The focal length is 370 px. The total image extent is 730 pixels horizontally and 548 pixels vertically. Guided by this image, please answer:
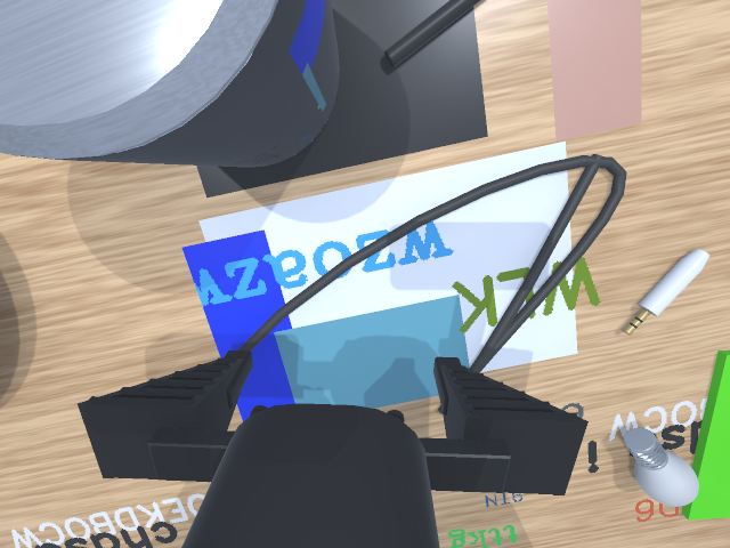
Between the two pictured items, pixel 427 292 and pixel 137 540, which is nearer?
pixel 427 292

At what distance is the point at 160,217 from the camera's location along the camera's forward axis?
0.160 m

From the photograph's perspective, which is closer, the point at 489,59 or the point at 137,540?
the point at 489,59

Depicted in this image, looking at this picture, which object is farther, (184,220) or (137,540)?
(137,540)

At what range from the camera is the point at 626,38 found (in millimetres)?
145

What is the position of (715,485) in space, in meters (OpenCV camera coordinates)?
(0.192, 0.116, 0.201)

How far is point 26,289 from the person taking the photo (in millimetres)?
167

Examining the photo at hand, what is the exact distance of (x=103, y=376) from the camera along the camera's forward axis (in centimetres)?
18.0

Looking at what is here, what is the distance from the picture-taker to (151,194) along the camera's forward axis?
6.20 inches

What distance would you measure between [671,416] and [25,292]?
0.324 m

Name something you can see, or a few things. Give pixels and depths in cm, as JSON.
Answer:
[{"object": "bulb", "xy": [660, 469], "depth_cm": 17.8}, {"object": "plug", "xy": [670, 287], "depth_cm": 16.6}, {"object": "can", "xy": [165, 79], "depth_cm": 4.7}]

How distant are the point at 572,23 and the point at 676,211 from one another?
0.094 meters

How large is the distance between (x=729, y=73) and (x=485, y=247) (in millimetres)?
118

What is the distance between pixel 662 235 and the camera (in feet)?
0.549

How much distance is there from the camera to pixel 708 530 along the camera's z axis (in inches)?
8.48

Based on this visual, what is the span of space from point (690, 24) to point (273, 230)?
0.187m

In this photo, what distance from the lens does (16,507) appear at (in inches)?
7.87

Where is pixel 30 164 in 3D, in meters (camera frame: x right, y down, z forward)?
(-0.140, -0.045, 0.153)
